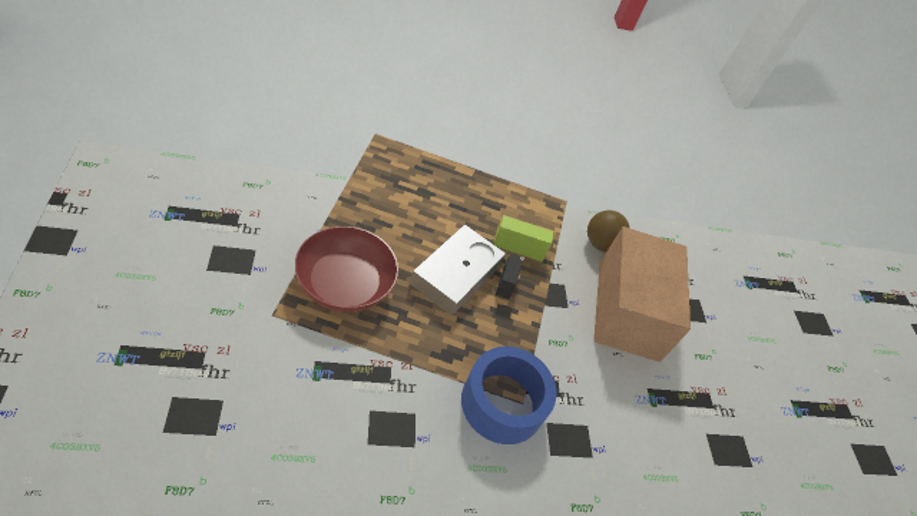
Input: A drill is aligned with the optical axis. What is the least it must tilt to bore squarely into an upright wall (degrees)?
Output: 49
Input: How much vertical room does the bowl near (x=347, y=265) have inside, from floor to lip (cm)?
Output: 3
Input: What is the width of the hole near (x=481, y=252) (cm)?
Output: 4
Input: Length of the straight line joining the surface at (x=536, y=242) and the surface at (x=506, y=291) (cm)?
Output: 9
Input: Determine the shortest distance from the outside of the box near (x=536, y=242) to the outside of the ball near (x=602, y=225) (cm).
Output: 7
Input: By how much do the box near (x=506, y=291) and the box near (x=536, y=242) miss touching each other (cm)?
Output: 3
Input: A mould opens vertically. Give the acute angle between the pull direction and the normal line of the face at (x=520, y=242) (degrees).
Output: 89
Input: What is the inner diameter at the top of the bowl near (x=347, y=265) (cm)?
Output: 13
